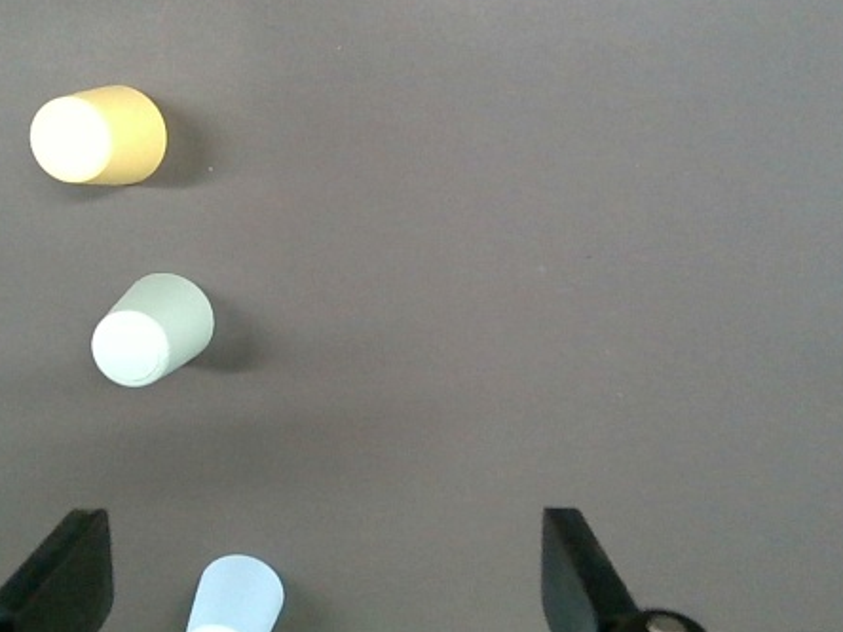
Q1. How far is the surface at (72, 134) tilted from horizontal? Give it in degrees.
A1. 1°

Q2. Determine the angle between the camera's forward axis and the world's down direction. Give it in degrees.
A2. 16°

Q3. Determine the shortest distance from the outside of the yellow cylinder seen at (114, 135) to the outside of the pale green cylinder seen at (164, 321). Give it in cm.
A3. 7.5 cm

